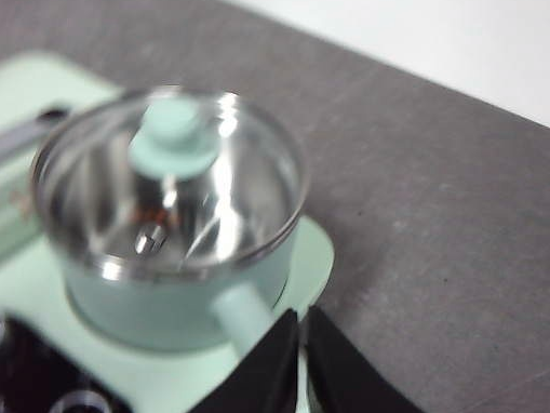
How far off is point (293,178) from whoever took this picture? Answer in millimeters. Point (293,178) is at a depth of 310 mm.
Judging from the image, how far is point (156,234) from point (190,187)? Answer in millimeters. In the real scene, point (156,234) and point (190,187) are separated by 58 mm, point to point.
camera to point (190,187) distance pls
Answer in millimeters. Measured from the camera, point (190,187) is 324 mm away.
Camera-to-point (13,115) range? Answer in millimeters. From where the picture was taken, point (13,115) is about 399 mm away.
